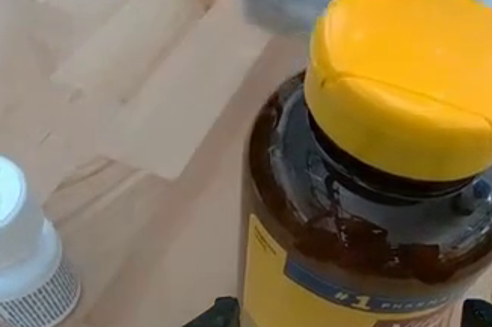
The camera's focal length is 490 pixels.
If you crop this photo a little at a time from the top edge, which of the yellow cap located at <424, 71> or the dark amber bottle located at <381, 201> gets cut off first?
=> the yellow cap
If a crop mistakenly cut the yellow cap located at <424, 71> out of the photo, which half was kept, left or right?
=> left
